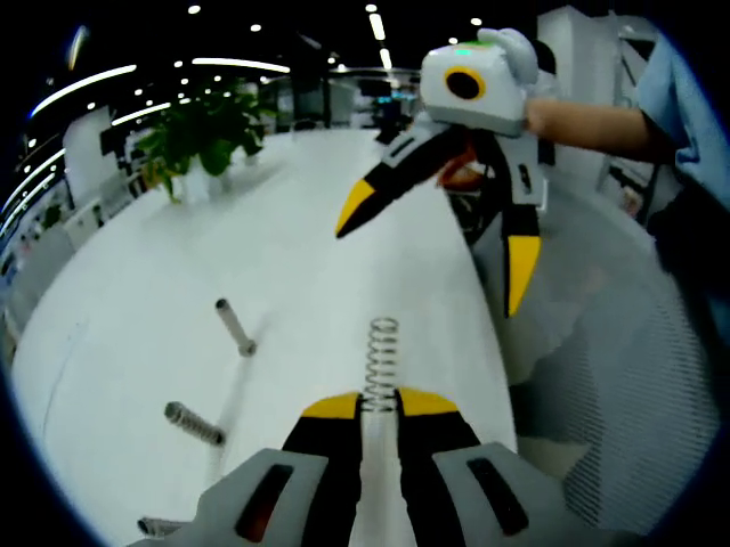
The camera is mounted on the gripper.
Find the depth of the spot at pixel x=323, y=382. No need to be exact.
The camera is 0.17m from the spot at pixel x=323, y=382.
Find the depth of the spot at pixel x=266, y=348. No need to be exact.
The camera is 0.19m from the spot at pixel x=266, y=348.
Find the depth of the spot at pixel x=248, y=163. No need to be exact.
The camera is 0.69m from the spot at pixel x=248, y=163.
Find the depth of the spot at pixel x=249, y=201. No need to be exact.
The camera is 0.44m from the spot at pixel x=249, y=201.
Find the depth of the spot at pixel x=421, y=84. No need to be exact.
The camera is 0.13m from the spot at pixel x=421, y=84.
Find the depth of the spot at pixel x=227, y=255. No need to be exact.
The camera is 0.29m from the spot at pixel x=227, y=255.
